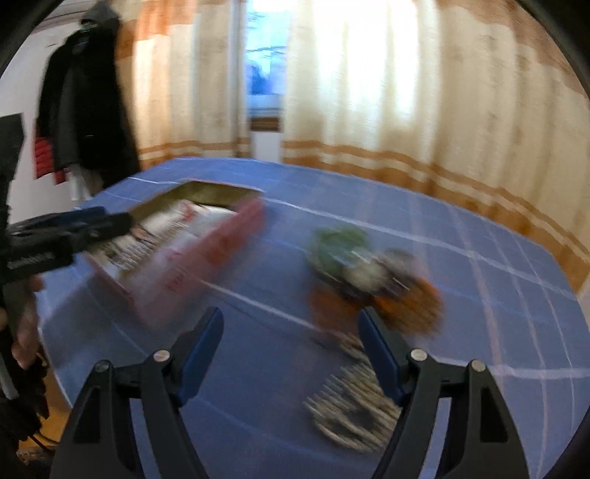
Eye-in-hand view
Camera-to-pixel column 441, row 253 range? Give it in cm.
24.8cm

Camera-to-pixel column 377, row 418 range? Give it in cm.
10.3cm

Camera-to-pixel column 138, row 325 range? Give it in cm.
15.6cm

